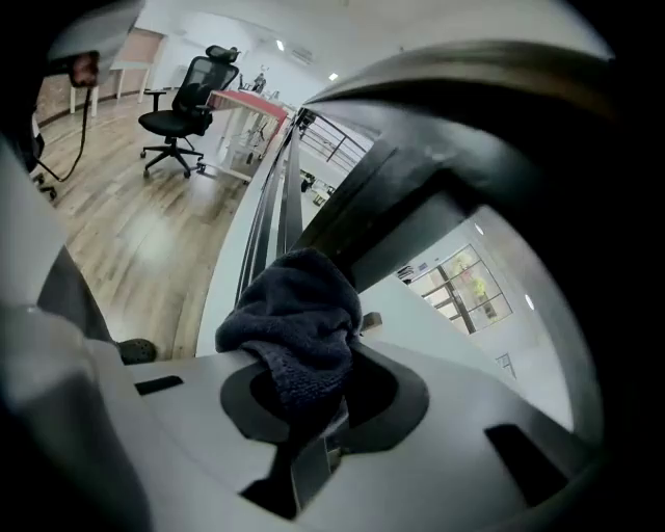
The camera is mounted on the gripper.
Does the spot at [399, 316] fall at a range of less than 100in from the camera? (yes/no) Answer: yes
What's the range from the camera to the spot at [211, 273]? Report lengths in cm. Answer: approximately 80.2cm
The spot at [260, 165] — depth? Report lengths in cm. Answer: approximately 169.8cm
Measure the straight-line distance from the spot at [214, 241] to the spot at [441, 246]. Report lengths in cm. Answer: approximately 808.3cm
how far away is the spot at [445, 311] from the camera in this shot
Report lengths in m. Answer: approximately 5.714m
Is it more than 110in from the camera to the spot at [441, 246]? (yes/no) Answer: yes
